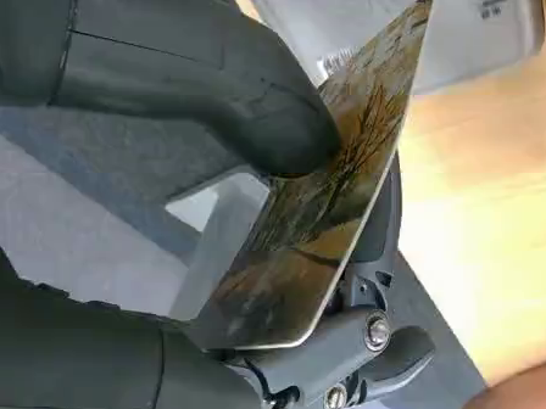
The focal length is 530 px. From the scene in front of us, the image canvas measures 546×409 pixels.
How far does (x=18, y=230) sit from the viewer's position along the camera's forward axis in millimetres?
1747

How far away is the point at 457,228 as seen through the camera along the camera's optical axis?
31.4 centimetres

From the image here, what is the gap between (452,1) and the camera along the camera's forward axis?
167 mm

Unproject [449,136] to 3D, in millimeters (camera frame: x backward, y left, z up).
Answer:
(-256, -88, 34)

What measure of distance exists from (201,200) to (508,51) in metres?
1.35

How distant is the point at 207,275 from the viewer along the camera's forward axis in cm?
129.6

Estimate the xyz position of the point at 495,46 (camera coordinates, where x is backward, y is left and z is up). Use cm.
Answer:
(-17.9, -7.8, 5.5)

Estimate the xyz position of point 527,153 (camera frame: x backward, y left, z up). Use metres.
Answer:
(-0.263, -0.132, 0.026)

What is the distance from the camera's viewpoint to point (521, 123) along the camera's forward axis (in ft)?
0.81

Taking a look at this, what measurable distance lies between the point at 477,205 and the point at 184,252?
1.56 meters

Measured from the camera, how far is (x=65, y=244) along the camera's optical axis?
5.895 ft

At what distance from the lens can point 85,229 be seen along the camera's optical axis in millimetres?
1720

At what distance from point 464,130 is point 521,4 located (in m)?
0.09

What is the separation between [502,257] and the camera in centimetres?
33.8

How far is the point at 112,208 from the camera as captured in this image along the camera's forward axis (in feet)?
5.32
